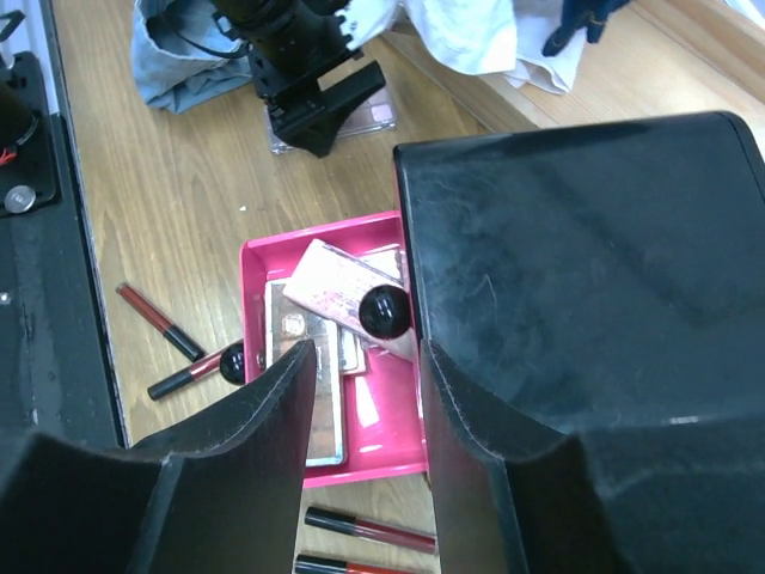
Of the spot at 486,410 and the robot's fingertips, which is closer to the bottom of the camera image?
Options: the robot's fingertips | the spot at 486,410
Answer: the spot at 486,410
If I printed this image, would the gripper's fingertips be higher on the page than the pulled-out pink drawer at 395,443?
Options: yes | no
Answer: yes
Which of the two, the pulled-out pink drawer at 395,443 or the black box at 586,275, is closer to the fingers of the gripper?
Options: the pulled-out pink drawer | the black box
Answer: the black box
